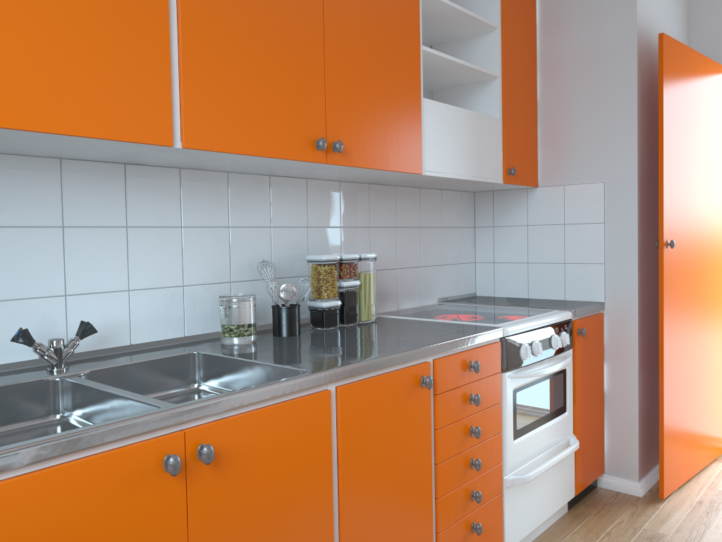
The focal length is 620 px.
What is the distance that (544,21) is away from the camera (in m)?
3.01

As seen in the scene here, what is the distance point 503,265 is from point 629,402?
87cm

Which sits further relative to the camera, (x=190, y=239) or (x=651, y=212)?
(x=651, y=212)

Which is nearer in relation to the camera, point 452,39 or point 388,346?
point 388,346

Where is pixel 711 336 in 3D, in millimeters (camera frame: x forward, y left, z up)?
(3140, -1857, -363)

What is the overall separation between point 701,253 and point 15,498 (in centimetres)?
307

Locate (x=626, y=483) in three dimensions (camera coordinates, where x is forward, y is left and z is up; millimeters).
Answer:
(2841, -1293, -998)

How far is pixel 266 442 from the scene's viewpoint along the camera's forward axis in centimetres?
135

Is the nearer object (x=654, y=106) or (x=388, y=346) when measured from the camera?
(x=388, y=346)

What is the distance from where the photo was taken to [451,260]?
315cm

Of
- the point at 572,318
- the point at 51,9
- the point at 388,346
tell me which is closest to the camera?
the point at 51,9

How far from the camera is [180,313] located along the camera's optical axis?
77.6 inches

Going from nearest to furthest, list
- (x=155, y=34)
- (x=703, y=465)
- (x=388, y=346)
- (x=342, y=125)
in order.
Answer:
(x=155, y=34), (x=388, y=346), (x=342, y=125), (x=703, y=465)

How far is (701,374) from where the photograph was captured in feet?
10.00

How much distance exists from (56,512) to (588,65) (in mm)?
2790

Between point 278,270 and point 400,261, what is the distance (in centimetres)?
75

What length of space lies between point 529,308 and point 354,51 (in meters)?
1.38

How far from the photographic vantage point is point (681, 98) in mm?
2809

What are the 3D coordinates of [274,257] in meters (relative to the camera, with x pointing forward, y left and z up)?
(2.26, 0.24, 0.02)

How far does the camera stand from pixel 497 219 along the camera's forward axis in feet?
10.6

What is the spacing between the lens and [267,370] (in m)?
1.60

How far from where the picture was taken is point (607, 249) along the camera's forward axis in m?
2.86

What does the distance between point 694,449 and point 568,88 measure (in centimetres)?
182
